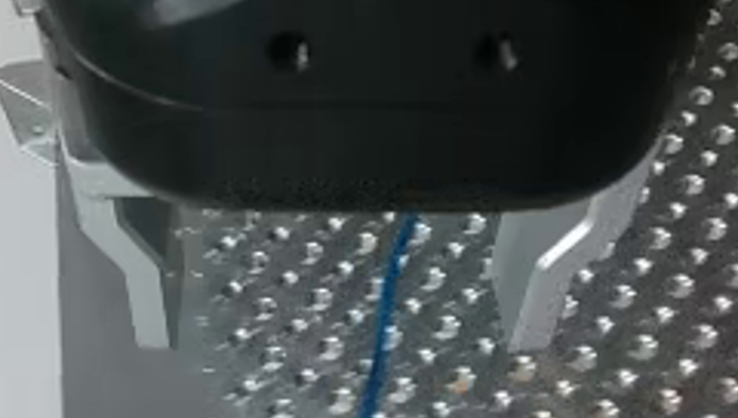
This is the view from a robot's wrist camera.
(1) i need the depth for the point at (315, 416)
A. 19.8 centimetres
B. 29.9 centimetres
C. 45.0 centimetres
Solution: B.
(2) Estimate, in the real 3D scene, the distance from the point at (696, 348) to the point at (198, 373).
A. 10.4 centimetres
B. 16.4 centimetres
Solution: B.
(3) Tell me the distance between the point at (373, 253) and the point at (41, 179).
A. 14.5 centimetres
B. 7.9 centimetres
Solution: A.
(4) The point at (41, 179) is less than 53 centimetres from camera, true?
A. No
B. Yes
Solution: B.
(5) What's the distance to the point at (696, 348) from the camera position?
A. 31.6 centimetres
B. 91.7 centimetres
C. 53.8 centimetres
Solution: A.
